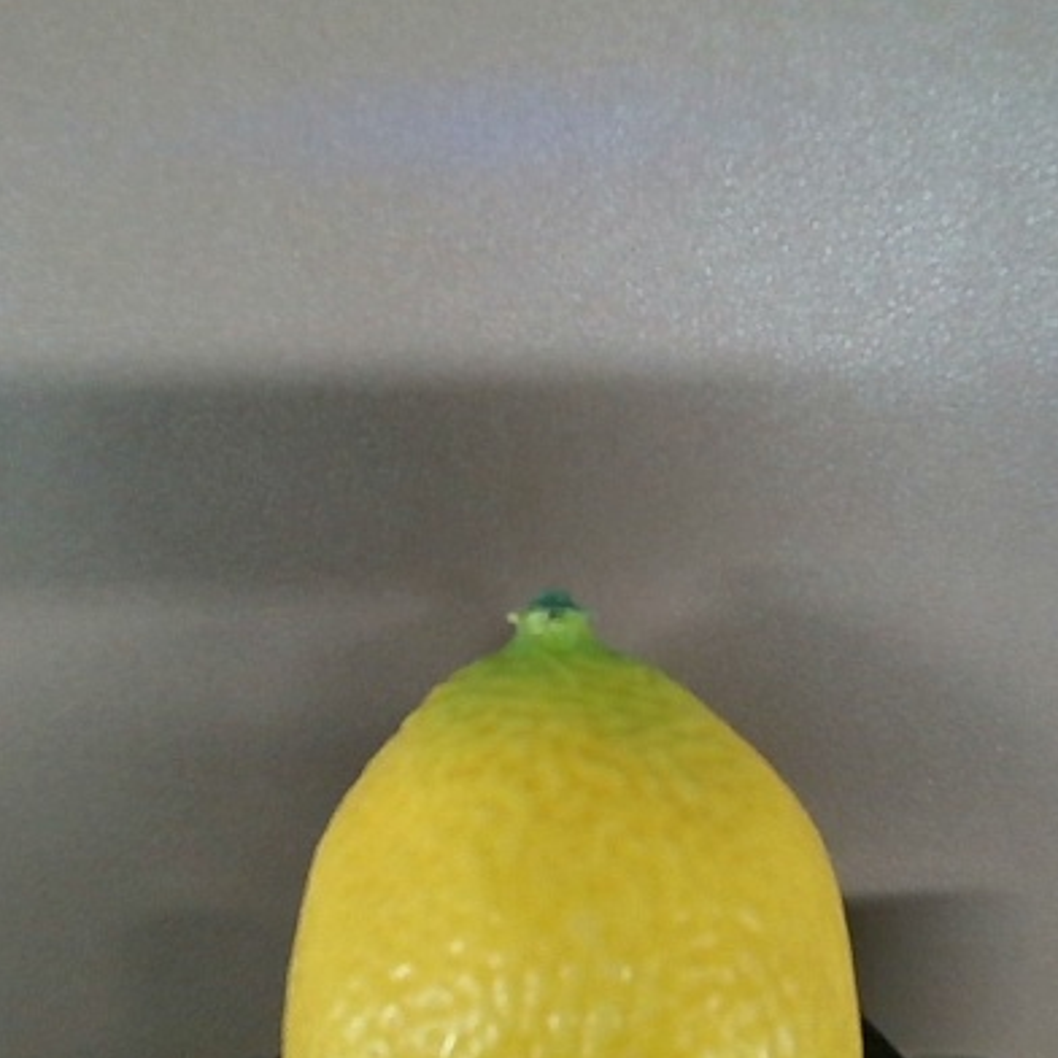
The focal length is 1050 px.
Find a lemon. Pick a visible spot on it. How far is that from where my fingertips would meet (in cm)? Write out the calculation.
Where the fingertips would meet: at (606, 981), depth ≈ 16.4 cm
Lemon: at (576, 1021), depth ≈ 9.1 cm
Forward = object depth - fingertip depth = 9.1 - 16.4 = -7.3 cm
Right of the fingertips ≈ 0.2 cm
Down from the fingertips ≈ -2.3 cm
Straight-line distance = √(forward² + right² + down²) = √((-7.3)² + 0.2² + (-2.3)²) = 7.7 cm
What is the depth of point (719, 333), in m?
0.137
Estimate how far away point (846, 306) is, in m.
0.137
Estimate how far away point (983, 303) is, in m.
0.137
